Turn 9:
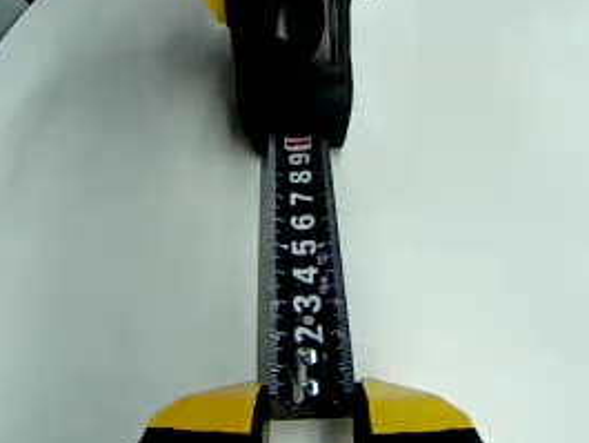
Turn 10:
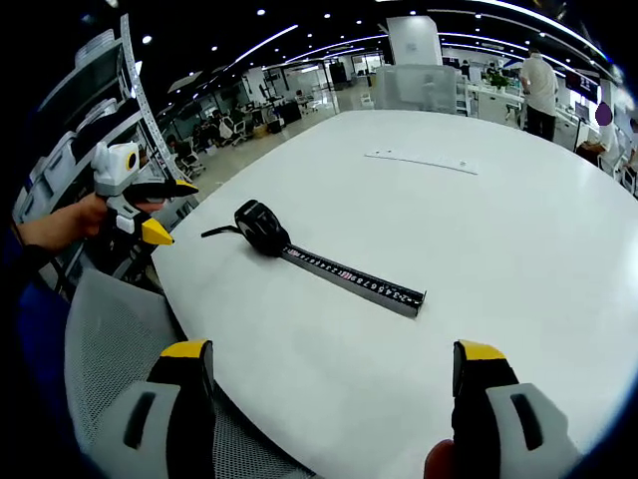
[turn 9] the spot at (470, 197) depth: 18 centimetres
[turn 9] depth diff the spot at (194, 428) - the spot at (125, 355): -6 centimetres
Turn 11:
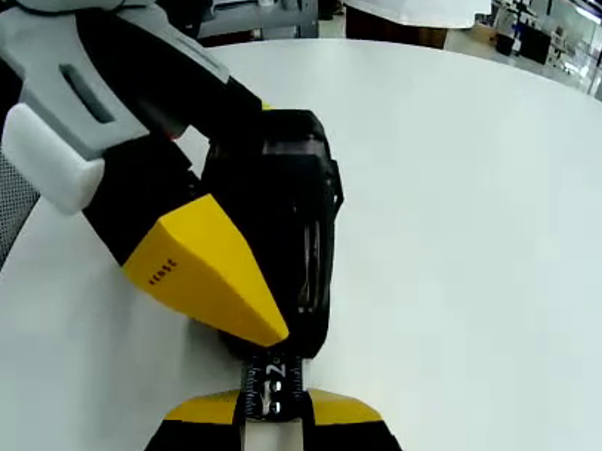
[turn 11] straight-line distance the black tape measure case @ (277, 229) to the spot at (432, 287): 11 centimetres
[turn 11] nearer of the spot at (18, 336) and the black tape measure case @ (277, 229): The black tape measure case @ (277, 229)
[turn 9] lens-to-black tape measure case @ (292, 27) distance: 16 centimetres
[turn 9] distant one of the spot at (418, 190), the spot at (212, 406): The spot at (418, 190)
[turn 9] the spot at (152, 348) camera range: 15 centimetres
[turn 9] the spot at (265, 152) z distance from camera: 18 centimetres
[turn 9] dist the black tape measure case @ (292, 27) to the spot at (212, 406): 13 centimetres
